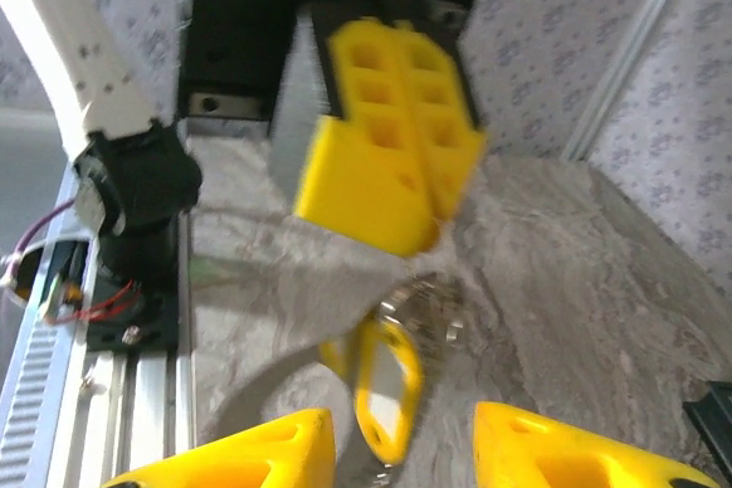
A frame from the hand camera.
[request] Give the horizontal offset in the image from the fingertips to the key seen at x=386, y=381. Answer in a sentence.
[reply] The lateral move that lines the hand up with the key seen at x=386, y=381 is 0.4 cm left.
[request] How far is the key seen at x=386, y=381 beyond where the jaws currently end, along the gripper axis? Answer in a sentence.
[reply] To be level with the key seen at x=386, y=381, the gripper must still advance 3.1 cm.
